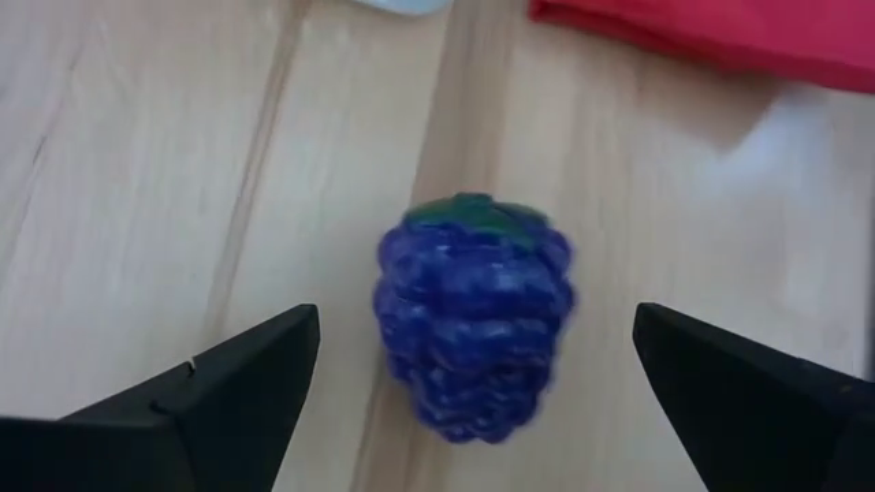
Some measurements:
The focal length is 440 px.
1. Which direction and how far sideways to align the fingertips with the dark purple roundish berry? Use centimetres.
left 0.3 cm
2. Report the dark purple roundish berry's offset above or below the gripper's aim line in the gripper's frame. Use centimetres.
up 1.2 cm
